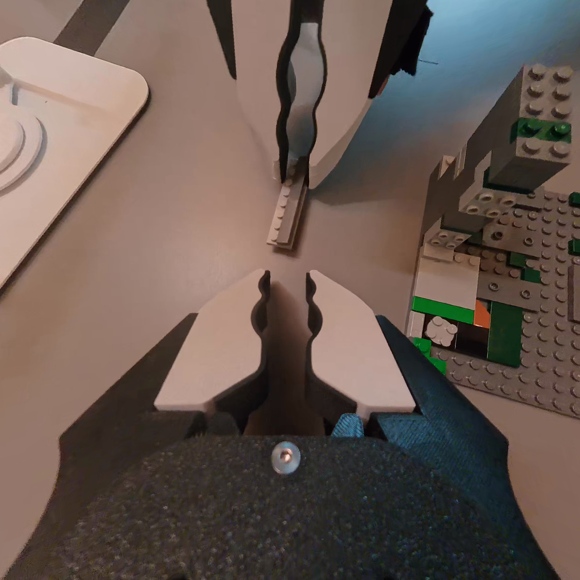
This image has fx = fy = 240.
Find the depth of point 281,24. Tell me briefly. Point 281,24 is at a depth of 10.5 cm.
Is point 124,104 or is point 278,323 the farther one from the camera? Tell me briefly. Between point 124,104 and point 278,323, the more distant from the lens is point 124,104.
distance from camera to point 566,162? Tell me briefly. The distance from the camera to point 566,162 is 7.9 cm.
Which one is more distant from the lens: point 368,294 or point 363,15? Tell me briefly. From the camera's viewpoint, the farther of point 368,294 and point 363,15 is point 368,294.
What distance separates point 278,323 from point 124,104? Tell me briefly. From point 278,323 to point 124,104 it is 21.4 cm.
